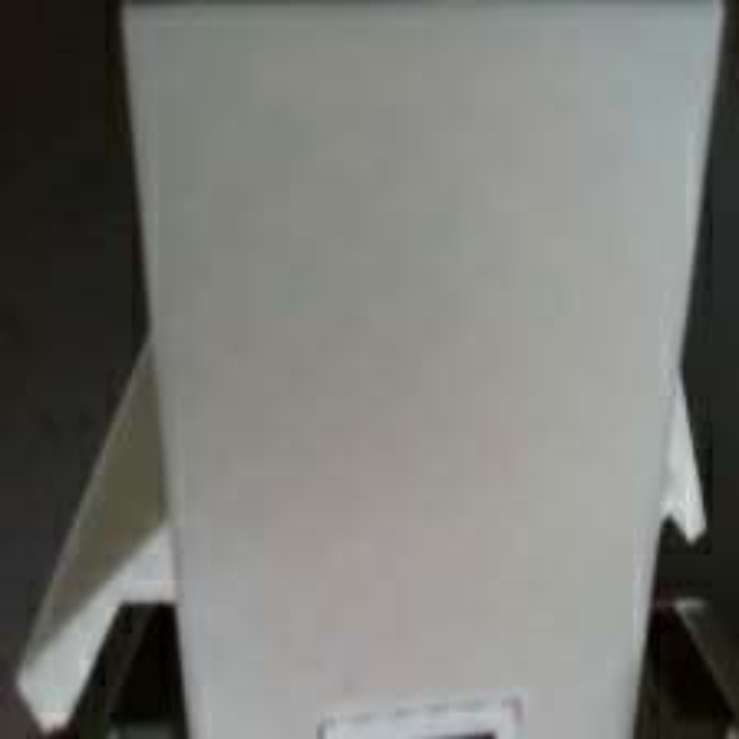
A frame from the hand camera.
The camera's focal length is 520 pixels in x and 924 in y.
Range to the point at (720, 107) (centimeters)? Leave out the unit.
24.2
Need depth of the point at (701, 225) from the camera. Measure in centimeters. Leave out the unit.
25.3
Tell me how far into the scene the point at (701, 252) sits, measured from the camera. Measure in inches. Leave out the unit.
10.1
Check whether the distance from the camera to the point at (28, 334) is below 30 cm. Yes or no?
yes
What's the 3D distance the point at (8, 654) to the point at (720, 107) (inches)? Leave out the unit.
14.0
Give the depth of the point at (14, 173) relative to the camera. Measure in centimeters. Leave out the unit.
19.7
